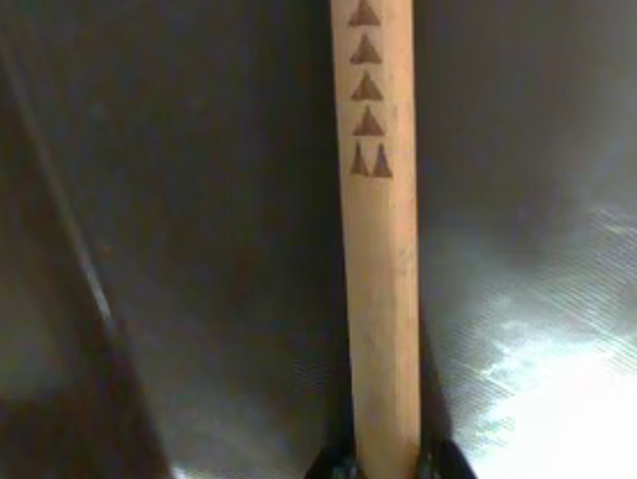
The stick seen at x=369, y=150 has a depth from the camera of 3.0 in.
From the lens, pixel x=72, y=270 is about 3.3 in away.
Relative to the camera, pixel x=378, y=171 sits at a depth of 3.0 in.
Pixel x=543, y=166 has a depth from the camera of 3.1 in.
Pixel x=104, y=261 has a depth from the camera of 3.3 in.
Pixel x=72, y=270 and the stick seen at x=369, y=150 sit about 1.4 in from each other.
